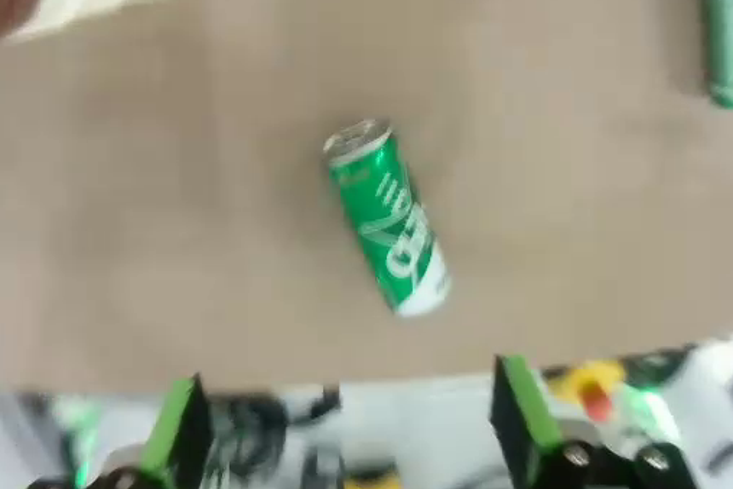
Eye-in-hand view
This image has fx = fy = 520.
how wide the green can near x=370, y=173 is (cm)? 4.6
how big is the green can near x=370, y=173 lengthwise
(Unit: cm) 14.2
The green can near x=370, y=173 — depth (cm)? 31.5
